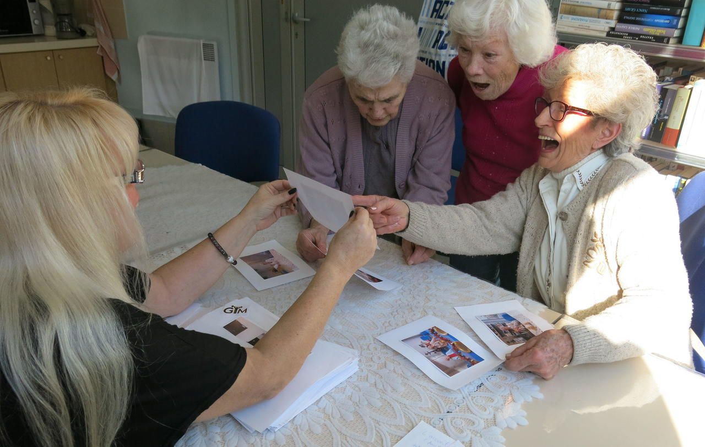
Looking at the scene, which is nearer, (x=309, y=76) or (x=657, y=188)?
(x=657, y=188)

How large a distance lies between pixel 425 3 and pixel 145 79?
280 cm

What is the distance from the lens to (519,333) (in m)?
1.31

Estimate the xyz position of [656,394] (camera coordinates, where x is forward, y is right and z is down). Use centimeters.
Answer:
(113, 66, 37)

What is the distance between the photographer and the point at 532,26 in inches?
66.0

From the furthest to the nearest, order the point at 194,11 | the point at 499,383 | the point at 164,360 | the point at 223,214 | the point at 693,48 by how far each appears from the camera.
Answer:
the point at 194,11 > the point at 693,48 > the point at 223,214 > the point at 499,383 > the point at 164,360

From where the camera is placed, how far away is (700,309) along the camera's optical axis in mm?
1525

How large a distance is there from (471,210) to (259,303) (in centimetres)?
73

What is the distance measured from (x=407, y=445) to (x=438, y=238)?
0.77 meters

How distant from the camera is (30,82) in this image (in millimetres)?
4305

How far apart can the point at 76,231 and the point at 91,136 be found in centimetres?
16

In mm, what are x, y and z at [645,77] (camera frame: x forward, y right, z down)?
(1389, 782, -390)

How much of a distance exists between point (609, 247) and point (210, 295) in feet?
3.56

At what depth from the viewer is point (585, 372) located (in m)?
1.19

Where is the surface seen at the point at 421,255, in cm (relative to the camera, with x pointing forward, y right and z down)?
(166, 22, 10)

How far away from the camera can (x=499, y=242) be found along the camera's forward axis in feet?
5.53

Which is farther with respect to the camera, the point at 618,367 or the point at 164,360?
the point at 618,367

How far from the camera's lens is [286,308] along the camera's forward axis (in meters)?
1.41

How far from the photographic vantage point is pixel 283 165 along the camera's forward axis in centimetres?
491

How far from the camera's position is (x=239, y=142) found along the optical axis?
274 cm

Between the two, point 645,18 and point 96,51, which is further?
point 96,51

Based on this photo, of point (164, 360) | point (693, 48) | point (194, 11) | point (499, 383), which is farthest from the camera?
point (194, 11)

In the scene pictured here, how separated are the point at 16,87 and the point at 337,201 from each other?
402 cm
